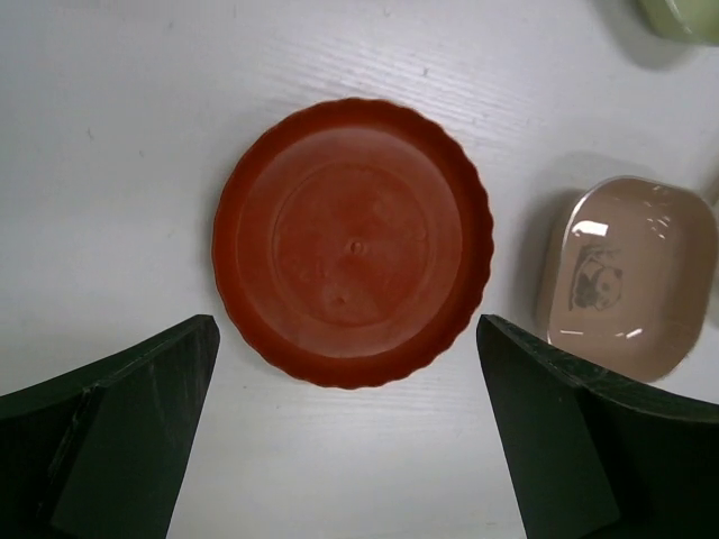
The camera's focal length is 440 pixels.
[INFO] the red-brown plate located at (353,246) width across: 17.3 cm.
[INFO] distant one of the brownish-pink dish located at (633,252), the red-brown plate located at (353,246): The brownish-pink dish.
